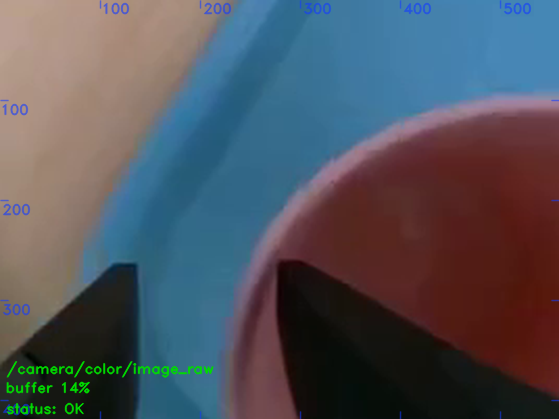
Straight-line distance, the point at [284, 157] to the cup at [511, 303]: 68 millimetres.
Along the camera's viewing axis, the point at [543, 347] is 150 millimetres out.
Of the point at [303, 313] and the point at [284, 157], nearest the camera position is the point at [303, 313].
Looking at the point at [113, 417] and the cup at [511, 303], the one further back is the cup at [511, 303].
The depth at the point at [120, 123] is 182 millimetres.
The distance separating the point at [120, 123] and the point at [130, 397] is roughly 106 millimetres.
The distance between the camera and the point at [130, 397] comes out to 91 millimetres.
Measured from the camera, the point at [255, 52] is 179 millimetres away.
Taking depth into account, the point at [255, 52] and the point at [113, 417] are 122 millimetres apart.
